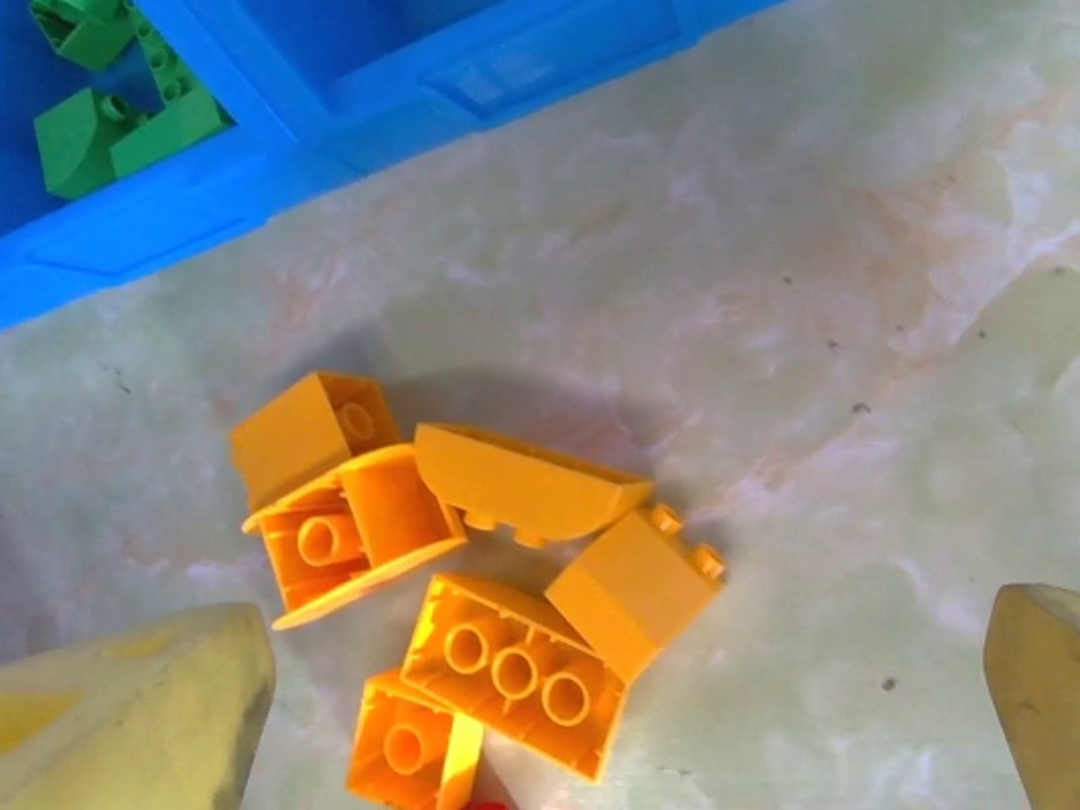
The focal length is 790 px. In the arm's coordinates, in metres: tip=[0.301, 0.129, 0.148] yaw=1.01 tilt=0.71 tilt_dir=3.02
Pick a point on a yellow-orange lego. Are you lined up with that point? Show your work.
Yellow-orange lego: at (636, 587)
Where the gripper would land, going straight down: (796, 543)
Gap right in the image: about -0.037 m
Gap up in the image: about -0.009 m
Image right, in the arm's axes = (cos(yaw), sin(yaw)) = (cos(1.01), sin(1.01)) = (0.532, 0.847)
Image up, in the arm's axes = (-sin(yaw), cos(yaw)) = (-0.847, 0.532)
Move = gap right * image right + gap up * image up = -0.037 * (0.532, 0.847) + (-0.009) * (-0.847, 0.532) = (-0.012, -0.036) m
New position = tip + move = (0.301, 0.129) + (-0.012, -0.036) = (0.289, 0.093) m
Length of the move = sqrt((-0.012)^2 + (-0.036)^2) = 0.038 m
Lined up (within 0.02 m)? 0.038 >= 0.02, so no
